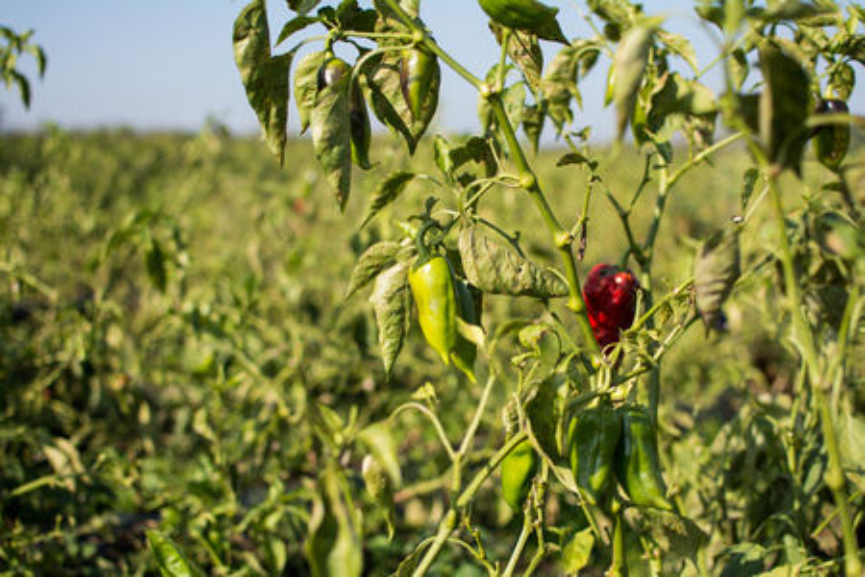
- approx. length of the curled leaf at (504, 268): 0.080 m
- the ripe red pepper at (610, 301)_width: 0.045 m
- true length of the hanging pepper at (441, 306): 0.108 m
- gripper opening for the hanging pepper at (441, 306): 0.037 m
